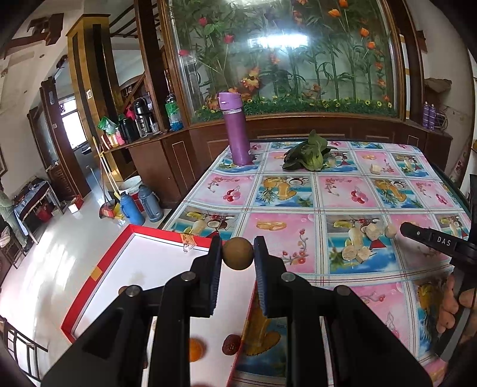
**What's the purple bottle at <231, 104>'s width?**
About 2.1 inches

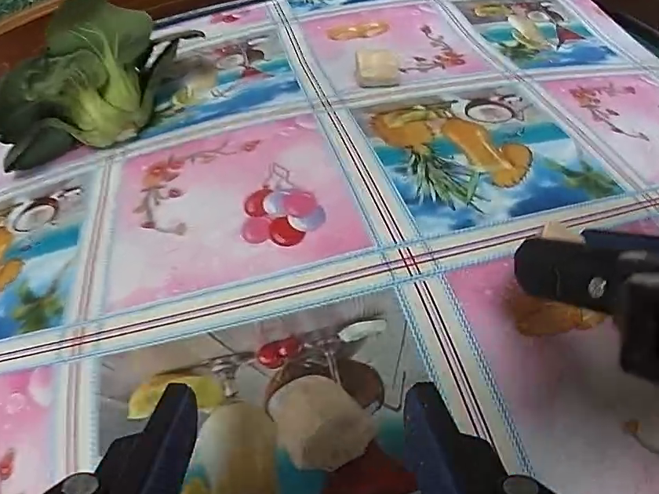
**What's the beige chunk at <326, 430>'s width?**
About 1.1 inches

